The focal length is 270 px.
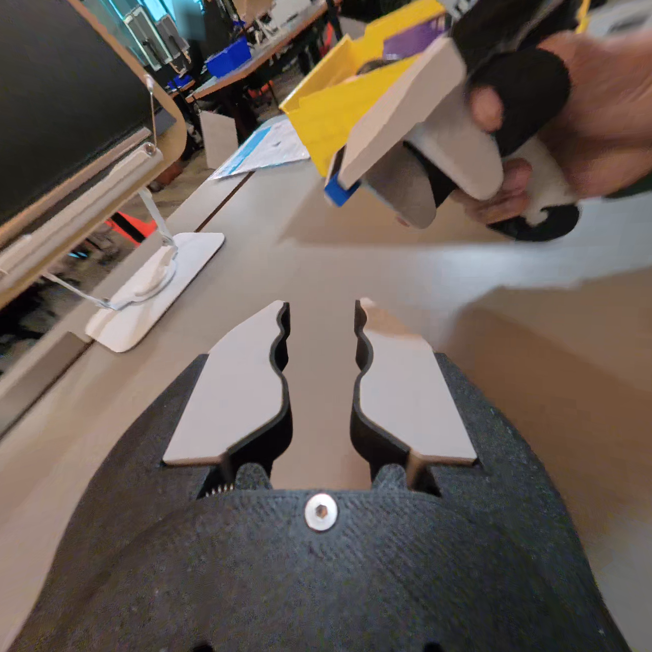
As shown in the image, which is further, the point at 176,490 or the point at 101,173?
the point at 101,173

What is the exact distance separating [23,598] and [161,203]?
399.5cm

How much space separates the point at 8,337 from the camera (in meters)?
2.578

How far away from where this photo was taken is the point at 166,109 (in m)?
0.320

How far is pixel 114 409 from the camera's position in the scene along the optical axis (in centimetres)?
29.5

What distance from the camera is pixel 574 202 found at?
0.156 metres

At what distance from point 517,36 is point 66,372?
545 millimetres

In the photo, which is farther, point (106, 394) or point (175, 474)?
point (106, 394)

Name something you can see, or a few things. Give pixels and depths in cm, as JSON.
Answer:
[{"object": "grey table", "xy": [317, 254], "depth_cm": 31.5}, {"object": "yellow bin", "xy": [317, 109], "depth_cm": 32.3}, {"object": "blue block", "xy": [340, 192], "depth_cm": 11.5}, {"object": "paper sheet", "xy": [261, 151], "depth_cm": 59.8}, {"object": "white stand", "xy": [155, 292], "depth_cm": 40.0}]

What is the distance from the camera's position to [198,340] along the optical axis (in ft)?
1.011

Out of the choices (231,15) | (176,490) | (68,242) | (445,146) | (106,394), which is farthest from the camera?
(231,15)

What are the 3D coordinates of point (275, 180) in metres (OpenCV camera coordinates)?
(-0.090, -0.257, 0.483)

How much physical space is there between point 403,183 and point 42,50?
37.6 centimetres

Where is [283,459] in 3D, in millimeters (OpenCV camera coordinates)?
(-30, 94, 193)

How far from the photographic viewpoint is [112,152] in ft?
0.946

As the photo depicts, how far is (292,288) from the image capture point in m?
0.297

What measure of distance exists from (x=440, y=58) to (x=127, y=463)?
15.2 centimetres

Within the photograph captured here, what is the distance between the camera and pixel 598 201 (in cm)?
21.2
